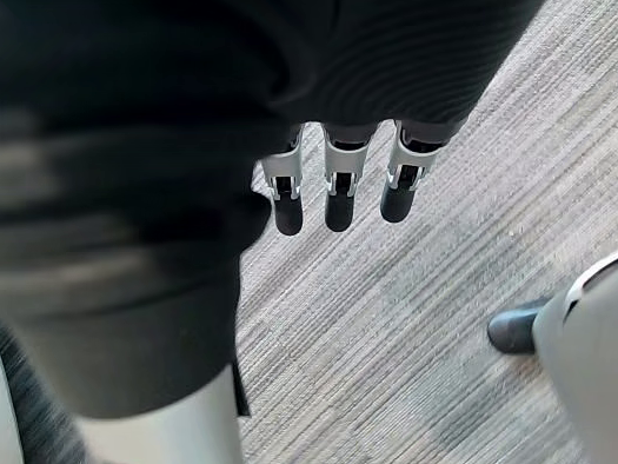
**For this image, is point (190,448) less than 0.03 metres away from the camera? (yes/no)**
No.

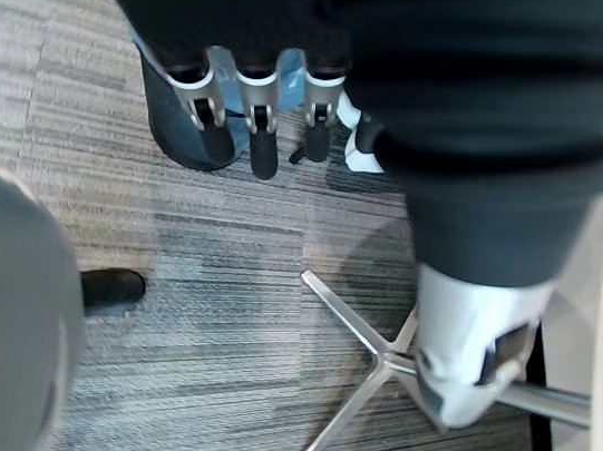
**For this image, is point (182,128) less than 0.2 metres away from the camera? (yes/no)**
No.

